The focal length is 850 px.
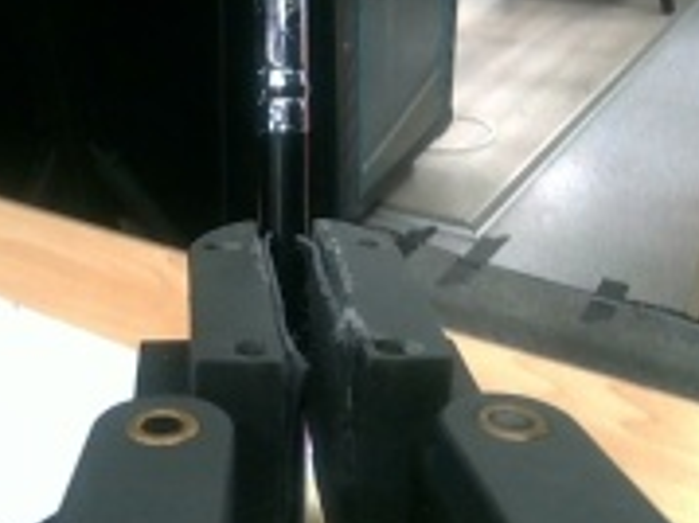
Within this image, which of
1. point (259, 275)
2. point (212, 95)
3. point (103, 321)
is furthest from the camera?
point (212, 95)

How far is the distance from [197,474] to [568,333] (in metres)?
1.52

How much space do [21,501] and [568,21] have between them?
3.00 m

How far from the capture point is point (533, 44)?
2837mm

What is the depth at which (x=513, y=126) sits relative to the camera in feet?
7.52

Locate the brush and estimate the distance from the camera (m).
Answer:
(283, 40), 0.106 m

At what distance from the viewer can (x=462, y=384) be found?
0.09 metres

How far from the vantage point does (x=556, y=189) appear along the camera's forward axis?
2.00 meters

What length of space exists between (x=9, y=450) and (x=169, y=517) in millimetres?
273

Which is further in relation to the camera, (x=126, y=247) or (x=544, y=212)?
(x=544, y=212)

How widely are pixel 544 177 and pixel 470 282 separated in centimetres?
48.5

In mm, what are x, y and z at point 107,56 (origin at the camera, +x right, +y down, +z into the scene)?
(-397, -334, 1368)

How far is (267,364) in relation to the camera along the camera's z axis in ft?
0.27

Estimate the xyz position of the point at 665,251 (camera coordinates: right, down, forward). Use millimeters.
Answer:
(604, -14, 1760)

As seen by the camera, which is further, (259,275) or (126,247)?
(126,247)

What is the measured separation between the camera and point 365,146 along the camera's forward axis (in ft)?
5.66

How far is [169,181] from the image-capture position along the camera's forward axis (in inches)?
57.80

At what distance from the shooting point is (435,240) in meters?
1.81
